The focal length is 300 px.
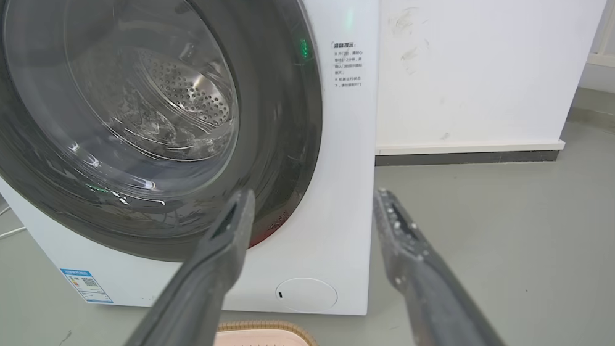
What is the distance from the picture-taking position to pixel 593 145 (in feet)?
3.522

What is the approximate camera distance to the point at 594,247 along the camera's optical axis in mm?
694

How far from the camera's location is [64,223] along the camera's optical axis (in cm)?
46.3

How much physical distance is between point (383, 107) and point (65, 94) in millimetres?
839

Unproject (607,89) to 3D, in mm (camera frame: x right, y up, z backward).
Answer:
(1276, 356, -1247)

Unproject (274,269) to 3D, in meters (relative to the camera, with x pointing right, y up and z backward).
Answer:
(-0.059, -0.169, -0.530)

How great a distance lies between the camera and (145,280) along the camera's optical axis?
588mm

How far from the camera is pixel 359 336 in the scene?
1.905 feet

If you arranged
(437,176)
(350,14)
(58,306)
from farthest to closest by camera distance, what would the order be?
(437,176) > (58,306) > (350,14)

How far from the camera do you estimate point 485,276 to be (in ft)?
2.184

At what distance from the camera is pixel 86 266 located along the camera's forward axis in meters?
0.584

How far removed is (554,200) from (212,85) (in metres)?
0.964

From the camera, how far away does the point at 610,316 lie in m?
0.552

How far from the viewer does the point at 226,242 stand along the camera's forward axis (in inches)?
3.57

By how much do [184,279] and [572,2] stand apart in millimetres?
1099

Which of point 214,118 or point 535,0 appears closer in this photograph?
point 214,118

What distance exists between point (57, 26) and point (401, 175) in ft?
3.104

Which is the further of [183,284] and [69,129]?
[69,129]

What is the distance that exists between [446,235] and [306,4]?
687 millimetres

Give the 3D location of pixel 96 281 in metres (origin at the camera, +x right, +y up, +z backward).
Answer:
(-0.434, -0.223, -0.611)

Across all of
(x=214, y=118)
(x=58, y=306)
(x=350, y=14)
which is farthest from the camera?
(x=58, y=306)

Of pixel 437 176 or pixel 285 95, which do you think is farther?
pixel 437 176

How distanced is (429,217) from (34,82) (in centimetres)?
87.1
